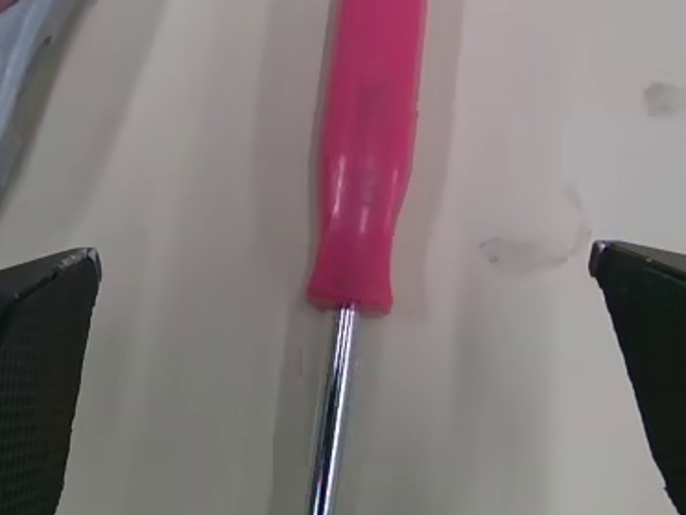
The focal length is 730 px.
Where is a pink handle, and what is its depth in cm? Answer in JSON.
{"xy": [369, 120], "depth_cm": 14.5}
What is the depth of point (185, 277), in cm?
15.4
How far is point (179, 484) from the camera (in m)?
0.140
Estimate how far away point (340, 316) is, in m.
0.150
